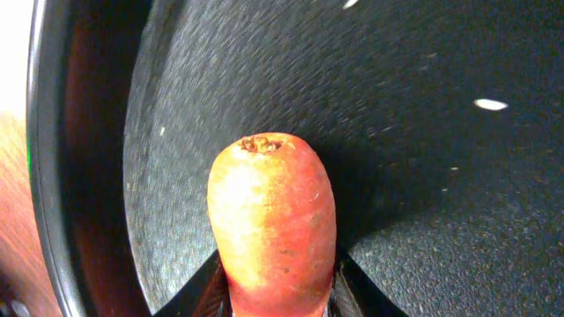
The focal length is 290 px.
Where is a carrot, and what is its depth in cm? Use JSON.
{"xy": [270, 202], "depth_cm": 6.9}
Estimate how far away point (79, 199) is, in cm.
9.4
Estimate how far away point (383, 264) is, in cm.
10.0
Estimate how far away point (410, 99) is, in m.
0.083
